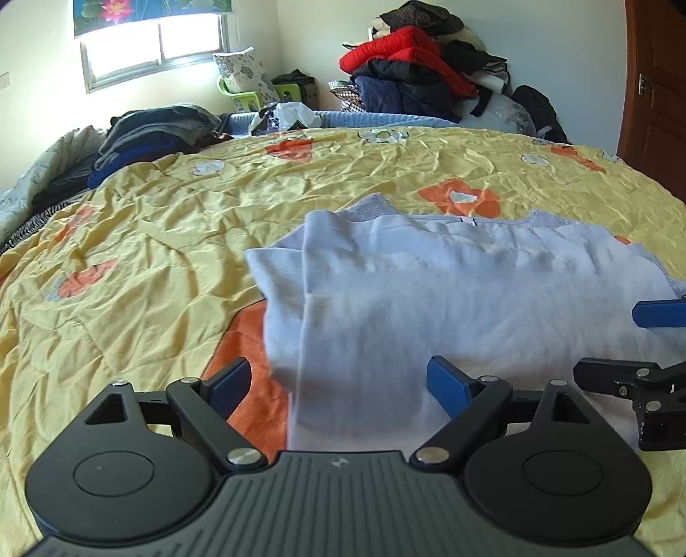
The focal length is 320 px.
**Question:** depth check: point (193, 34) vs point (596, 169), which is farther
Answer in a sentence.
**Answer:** Of point (193, 34) and point (596, 169), the one with the larger depth is point (193, 34).

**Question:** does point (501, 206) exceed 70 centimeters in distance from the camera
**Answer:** Nope.

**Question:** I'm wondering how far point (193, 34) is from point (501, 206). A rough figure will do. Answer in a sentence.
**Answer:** The straight-line distance between point (501, 206) and point (193, 34) is 244 centimeters.

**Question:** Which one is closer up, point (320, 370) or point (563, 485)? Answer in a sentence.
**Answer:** Between point (320, 370) and point (563, 485), the lens is nearest to point (563, 485).

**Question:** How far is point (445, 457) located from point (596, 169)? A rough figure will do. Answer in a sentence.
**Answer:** Going straight from point (445, 457) to point (596, 169) covers 70 centimeters.

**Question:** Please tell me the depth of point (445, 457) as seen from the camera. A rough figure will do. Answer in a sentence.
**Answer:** Point (445, 457) has a depth from the camera of 6 centimeters.

